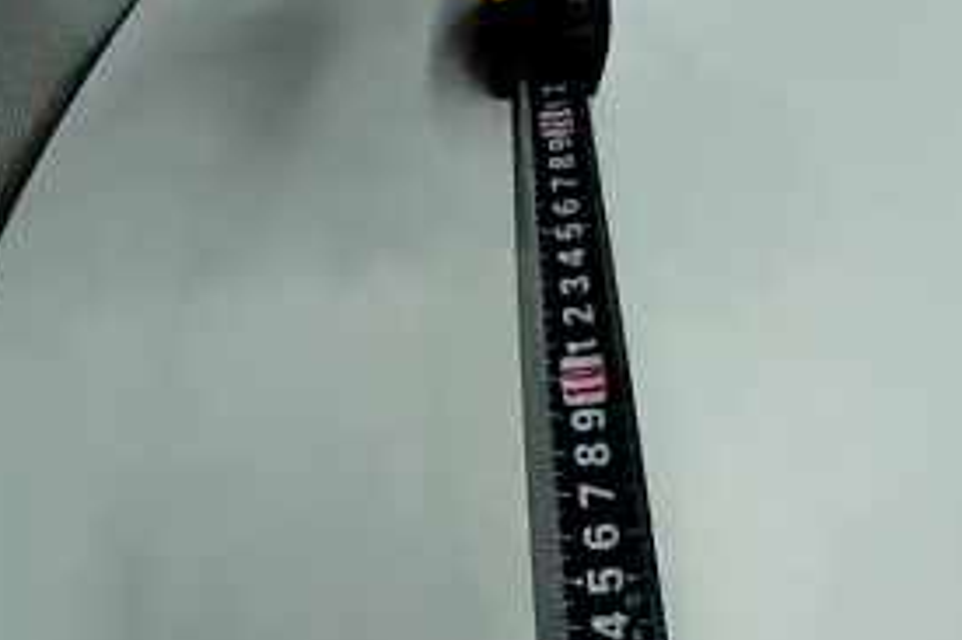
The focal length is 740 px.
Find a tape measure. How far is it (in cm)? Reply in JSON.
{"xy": [599, 624], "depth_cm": 14.9}
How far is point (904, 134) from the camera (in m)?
0.240
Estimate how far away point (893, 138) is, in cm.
23.9
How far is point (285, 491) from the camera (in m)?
0.179
